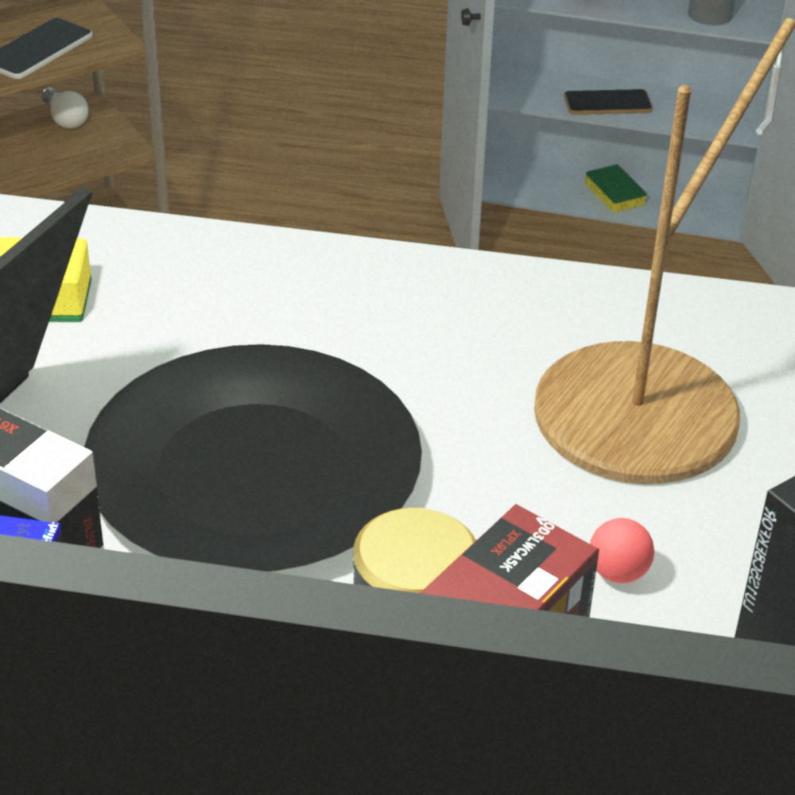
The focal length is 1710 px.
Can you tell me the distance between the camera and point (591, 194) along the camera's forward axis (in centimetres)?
315.8

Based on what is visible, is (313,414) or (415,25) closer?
(313,414)

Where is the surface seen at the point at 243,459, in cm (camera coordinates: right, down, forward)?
(-10.8, 4.4, 120.1)

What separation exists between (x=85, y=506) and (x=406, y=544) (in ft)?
0.610

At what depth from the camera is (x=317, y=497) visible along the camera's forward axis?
1174 mm

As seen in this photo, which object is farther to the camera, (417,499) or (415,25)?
(415,25)

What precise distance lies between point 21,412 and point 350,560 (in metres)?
0.282

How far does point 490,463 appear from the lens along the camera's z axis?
3.969ft

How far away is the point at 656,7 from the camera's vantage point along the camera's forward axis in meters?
2.884

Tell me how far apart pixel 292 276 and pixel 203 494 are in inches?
10.33

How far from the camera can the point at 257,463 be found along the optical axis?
1198 mm

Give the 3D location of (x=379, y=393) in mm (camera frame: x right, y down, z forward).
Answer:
(-13, -3, 1237)

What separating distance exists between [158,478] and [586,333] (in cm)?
35.8

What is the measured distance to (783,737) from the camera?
0.530 m

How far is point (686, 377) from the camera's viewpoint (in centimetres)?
126.5

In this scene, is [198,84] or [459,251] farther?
[198,84]

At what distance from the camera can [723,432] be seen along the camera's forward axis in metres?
1.219
